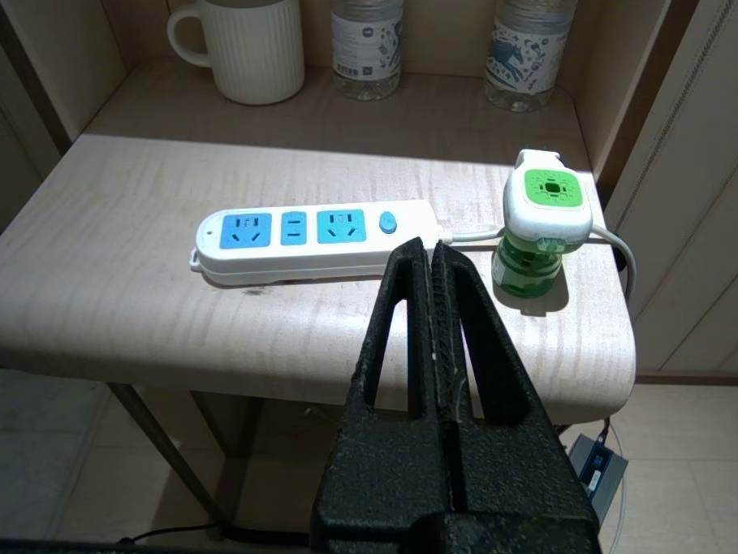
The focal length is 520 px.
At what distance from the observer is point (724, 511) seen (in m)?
1.043

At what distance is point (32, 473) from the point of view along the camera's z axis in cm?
106.1

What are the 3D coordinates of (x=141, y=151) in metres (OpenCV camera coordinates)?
(-0.208, -0.115, 0.481)

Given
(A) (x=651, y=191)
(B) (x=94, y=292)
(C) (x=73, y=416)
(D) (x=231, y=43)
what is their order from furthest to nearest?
(C) (x=73, y=416) > (A) (x=651, y=191) > (D) (x=231, y=43) > (B) (x=94, y=292)

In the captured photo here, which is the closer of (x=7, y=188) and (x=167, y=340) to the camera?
(x=167, y=340)

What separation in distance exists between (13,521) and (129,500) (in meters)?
0.215

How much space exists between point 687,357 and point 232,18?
1.095 meters

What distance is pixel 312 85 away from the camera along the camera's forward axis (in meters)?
0.551

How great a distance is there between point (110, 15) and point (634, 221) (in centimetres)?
74.4

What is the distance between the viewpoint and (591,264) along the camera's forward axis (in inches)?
15.53

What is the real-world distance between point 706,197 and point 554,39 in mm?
460

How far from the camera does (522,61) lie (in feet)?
1.537

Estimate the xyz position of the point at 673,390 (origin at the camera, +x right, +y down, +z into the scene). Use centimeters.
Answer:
(72.6, 27.0, 121.4)

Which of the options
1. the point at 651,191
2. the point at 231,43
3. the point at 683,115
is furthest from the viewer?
the point at 651,191

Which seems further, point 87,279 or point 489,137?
point 489,137

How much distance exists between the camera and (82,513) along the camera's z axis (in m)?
1.013

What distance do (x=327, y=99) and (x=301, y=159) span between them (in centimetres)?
10.0

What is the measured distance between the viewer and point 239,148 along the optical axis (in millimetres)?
485

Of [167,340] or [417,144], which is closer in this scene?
[167,340]

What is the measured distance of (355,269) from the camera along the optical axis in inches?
14.91

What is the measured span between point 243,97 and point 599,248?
1.182ft

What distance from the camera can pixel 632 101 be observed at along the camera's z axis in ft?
1.241

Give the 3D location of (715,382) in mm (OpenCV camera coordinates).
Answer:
(819, 249, 1198)
